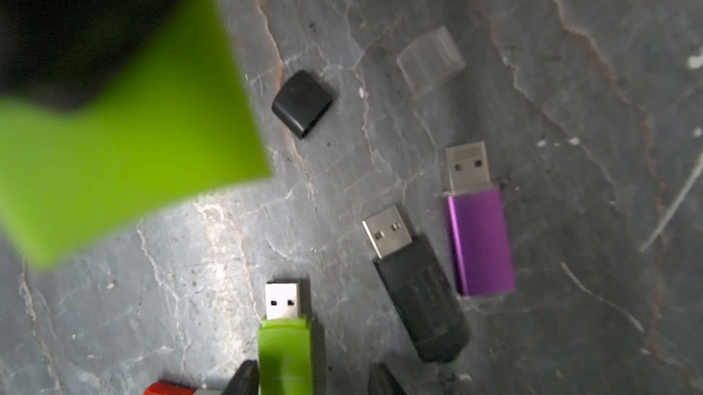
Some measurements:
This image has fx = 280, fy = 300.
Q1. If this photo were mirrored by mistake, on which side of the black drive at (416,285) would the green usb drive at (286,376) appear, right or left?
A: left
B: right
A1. B

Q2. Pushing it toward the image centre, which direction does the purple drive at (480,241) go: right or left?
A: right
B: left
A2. B

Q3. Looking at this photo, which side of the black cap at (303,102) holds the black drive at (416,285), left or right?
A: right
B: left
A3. A

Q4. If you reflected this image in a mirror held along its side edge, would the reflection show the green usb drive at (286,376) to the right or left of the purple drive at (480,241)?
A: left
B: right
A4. B

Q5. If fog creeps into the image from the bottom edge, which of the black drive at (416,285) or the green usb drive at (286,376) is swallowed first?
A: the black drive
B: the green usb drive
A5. B

